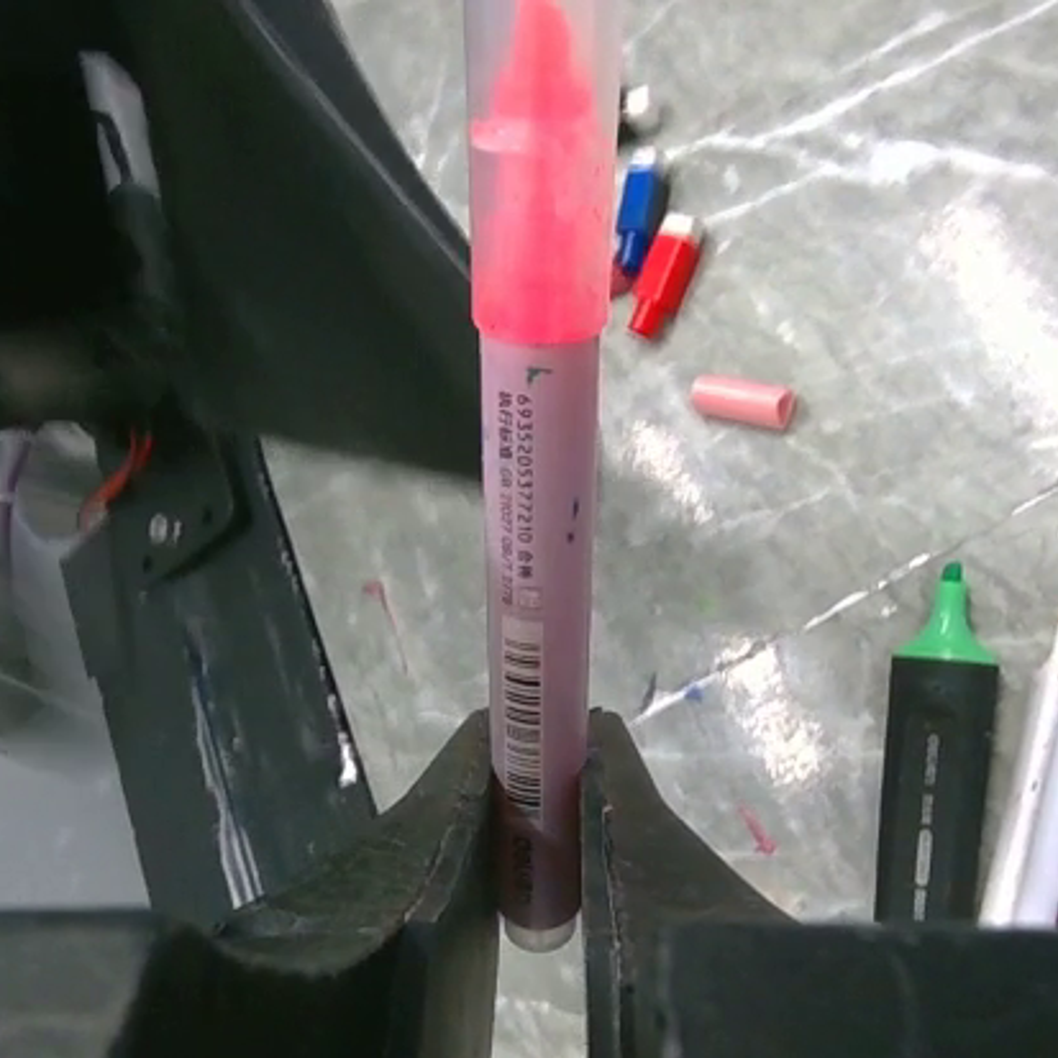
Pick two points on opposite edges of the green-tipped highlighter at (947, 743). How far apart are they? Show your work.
Physical size ≈ 2.6 cm
Endpoints: (887, 739), (992, 747)
Size in the image = √((992 − 887)² + (747 − 739)²) = 105 px
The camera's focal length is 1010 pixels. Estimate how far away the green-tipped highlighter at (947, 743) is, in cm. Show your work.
Distance = focal length × physical size / size in the image = 1010 × 2.6 / 105 = 25.0 cm
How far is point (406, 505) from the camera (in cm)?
38.0
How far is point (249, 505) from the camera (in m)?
0.42
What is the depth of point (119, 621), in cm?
44.6
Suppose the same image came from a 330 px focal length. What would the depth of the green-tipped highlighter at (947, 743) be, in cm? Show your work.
Distance = focal length × physical size / size in the image = 330 × 2.6 / 105 = 8.2 cm
